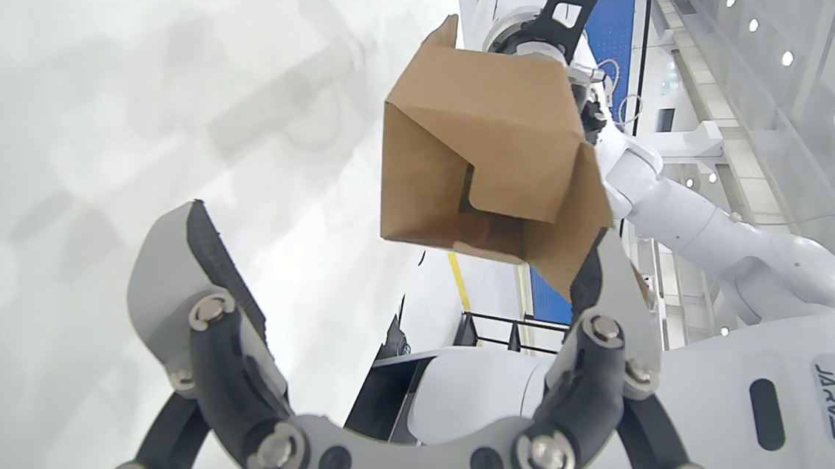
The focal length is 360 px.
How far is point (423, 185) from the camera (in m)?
0.17
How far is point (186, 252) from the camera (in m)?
0.09
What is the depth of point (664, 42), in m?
5.18
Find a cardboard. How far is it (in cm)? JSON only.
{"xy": [490, 164], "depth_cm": 15.1}
